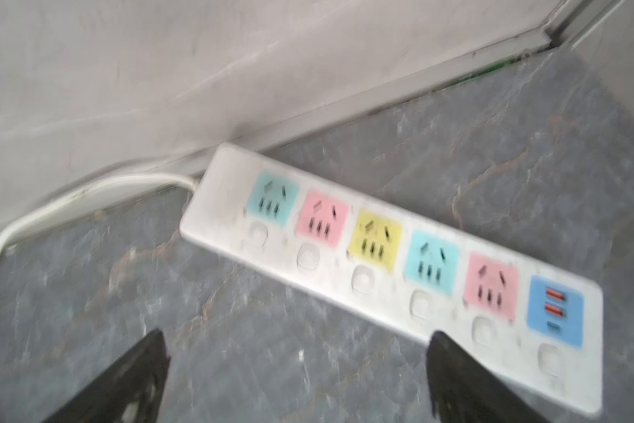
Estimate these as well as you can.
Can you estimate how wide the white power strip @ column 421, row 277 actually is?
about 8.1 cm

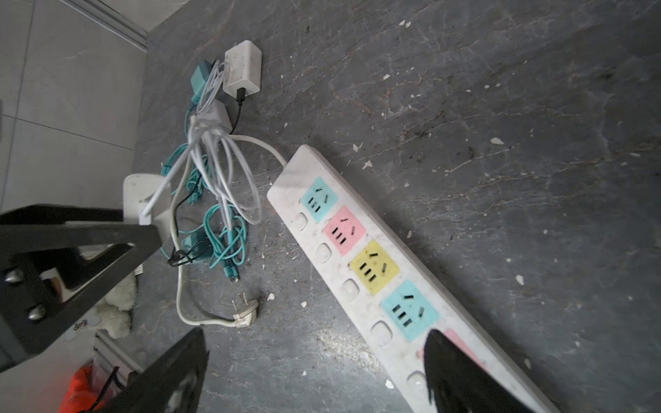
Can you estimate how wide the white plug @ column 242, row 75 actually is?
about 5.5 cm

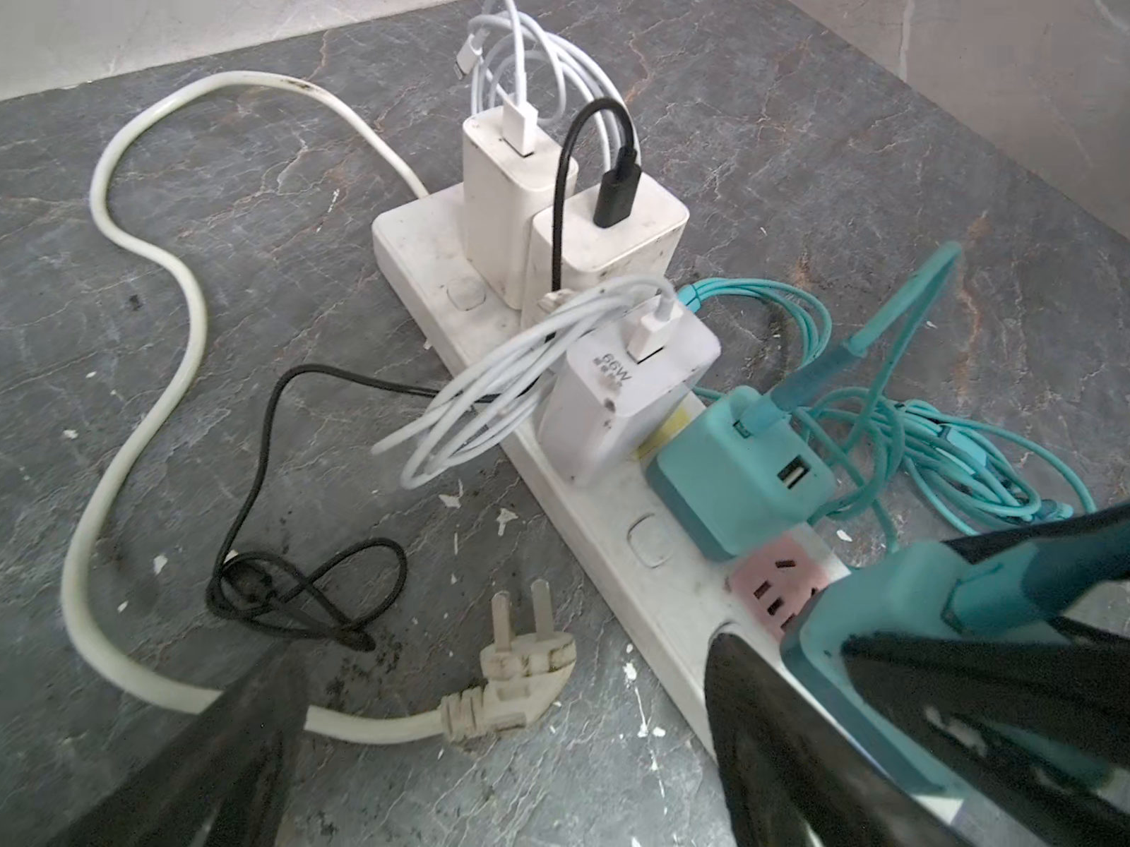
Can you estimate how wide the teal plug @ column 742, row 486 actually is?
about 4.9 cm

